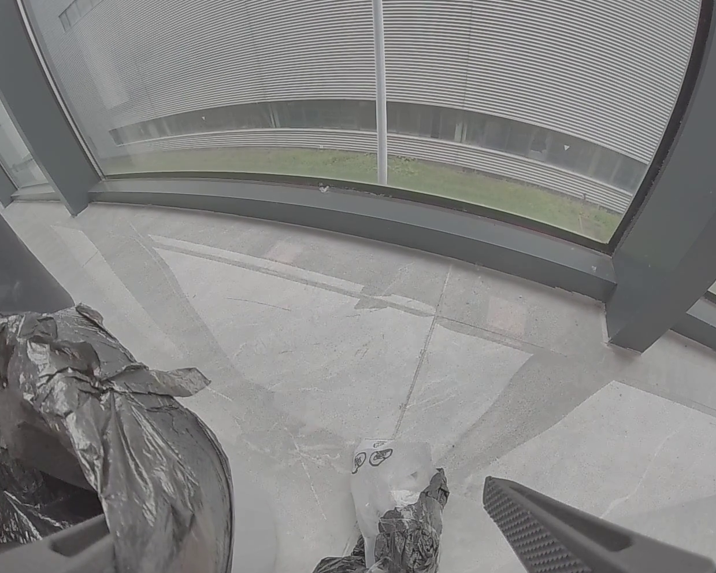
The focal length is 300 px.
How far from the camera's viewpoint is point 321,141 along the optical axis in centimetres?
52.1

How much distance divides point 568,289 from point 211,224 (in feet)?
2.236

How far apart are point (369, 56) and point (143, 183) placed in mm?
698

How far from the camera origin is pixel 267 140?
0.554m

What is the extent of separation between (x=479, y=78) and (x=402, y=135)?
0.478 feet

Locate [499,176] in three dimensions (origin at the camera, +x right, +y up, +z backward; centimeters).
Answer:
(22.0, 17.5, -44.6)

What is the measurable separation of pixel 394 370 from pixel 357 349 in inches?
2.17

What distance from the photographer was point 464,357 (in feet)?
1.196

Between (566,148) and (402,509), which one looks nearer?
(402,509)

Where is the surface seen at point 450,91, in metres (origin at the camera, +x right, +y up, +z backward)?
(0.131, 0.277, -0.386)

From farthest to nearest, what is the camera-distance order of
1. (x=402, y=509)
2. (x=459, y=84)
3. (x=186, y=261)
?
(x=186, y=261)
(x=459, y=84)
(x=402, y=509)

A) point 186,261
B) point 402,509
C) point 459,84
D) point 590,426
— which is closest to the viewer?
point 402,509

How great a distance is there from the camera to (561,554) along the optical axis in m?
0.045

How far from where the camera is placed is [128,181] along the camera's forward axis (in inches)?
29.53

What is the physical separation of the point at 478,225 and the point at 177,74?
2.110ft

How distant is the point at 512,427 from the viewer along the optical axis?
300mm

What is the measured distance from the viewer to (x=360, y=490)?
8.97 inches

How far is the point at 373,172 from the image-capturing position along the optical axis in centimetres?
53.0

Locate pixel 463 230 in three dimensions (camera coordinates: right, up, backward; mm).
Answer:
(164, 89, -464)

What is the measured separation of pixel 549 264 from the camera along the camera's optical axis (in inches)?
16.39

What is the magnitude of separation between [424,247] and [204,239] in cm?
42.4

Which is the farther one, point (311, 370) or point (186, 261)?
point (186, 261)
